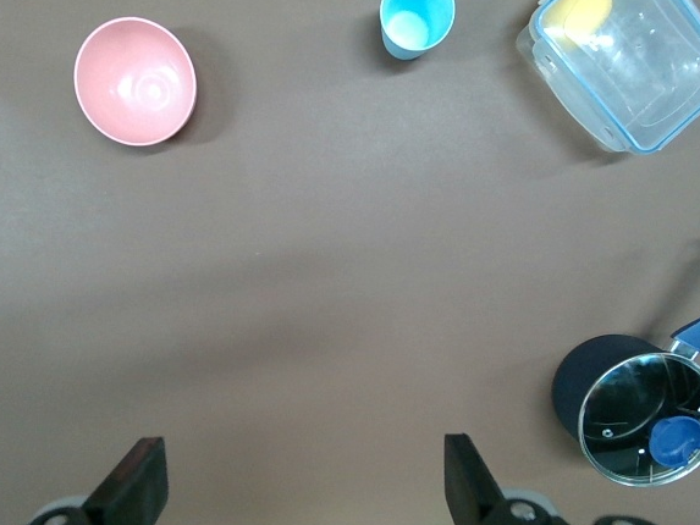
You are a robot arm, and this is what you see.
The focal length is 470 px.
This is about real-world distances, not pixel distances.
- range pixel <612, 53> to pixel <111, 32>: 21.8in
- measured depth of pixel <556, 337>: 24.8in
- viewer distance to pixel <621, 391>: 23.4in
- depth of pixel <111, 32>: 20.4in
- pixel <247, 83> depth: 22.3in
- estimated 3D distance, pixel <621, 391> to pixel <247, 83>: 23.5in
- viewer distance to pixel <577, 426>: 22.8in
